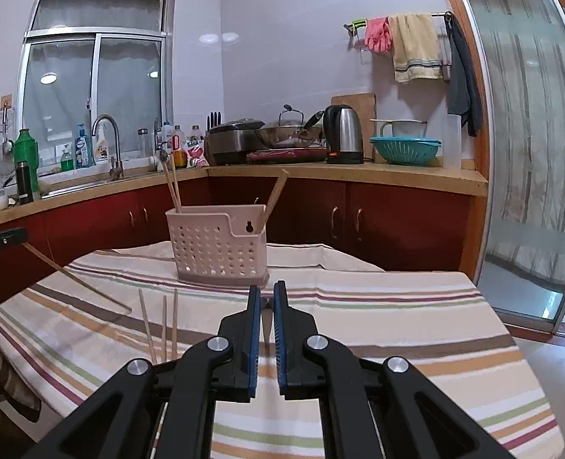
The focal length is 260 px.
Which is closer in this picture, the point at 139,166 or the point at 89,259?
the point at 89,259

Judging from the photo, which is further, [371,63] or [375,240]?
[371,63]

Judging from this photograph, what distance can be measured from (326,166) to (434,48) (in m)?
0.816

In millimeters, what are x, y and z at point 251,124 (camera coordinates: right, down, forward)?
(-161, -557, 1292)

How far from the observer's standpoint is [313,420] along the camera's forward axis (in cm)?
20.8

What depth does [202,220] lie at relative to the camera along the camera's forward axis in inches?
17.31

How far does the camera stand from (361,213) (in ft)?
2.481

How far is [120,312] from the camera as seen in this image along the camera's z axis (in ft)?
1.248

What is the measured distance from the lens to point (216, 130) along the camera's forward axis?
1.265 meters

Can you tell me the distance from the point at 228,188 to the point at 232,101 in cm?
103.0

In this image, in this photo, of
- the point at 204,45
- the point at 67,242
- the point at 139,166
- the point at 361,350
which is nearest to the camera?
the point at 361,350

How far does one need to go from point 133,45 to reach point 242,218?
74.94 inches

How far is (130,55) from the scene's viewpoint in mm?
1348

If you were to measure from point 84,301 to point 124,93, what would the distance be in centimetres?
165.4

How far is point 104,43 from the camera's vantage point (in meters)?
1.151

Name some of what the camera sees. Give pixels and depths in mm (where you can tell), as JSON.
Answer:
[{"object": "tabletop", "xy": [392, 302], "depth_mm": 403}, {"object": "chopstick", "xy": [73, 276]}]

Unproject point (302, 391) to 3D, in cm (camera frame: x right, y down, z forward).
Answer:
(0.7, 4.8, 6.6)

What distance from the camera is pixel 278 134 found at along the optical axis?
1.119m
